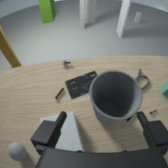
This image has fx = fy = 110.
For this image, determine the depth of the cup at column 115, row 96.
approx. 20.5 cm

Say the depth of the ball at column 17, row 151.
approx. 15.0 cm

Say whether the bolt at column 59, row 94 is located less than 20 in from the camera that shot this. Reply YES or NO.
YES

